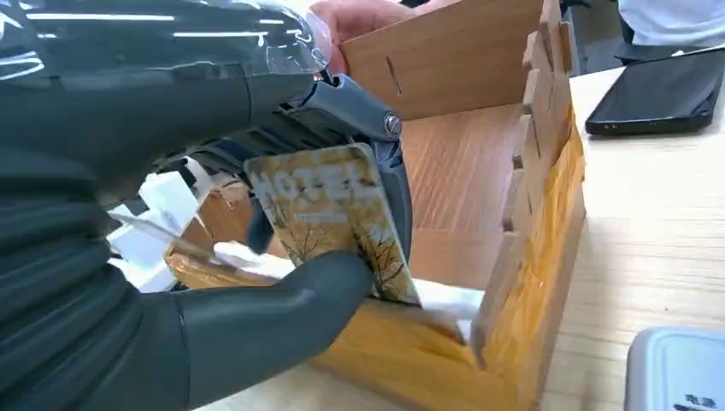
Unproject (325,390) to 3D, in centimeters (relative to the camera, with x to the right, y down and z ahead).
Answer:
(-2.2, 9.4, 18.8)

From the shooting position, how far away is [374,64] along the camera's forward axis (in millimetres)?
236

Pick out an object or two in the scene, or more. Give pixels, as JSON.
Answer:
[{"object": "open brown wooden box", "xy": [530, 214]}]

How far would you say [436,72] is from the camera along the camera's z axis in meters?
0.218

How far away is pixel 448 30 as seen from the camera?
20.0 cm

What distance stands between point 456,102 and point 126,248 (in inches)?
10.67

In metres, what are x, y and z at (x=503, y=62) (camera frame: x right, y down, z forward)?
(0.072, -0.078, 0.196)

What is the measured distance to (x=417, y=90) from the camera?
231mm

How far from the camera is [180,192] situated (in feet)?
1.063

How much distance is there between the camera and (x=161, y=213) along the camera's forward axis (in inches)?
12.27

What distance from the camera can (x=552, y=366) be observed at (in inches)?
5.98

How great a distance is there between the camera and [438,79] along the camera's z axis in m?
0.220
